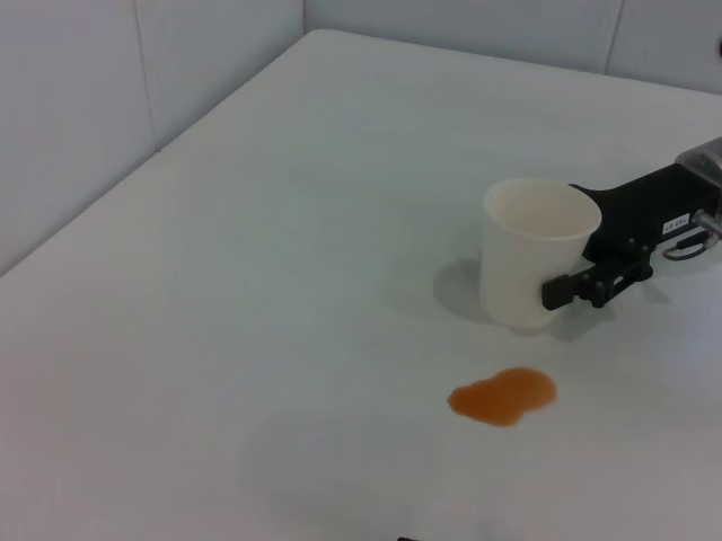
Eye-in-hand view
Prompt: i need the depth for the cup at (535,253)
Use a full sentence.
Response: The cup at (535,253) has a depth from the camera of 42.3 cm.

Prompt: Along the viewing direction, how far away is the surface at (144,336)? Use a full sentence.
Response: The distance between the lens and the surface at (144,336) is 44.2 cm.

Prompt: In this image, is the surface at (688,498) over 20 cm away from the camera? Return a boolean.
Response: true

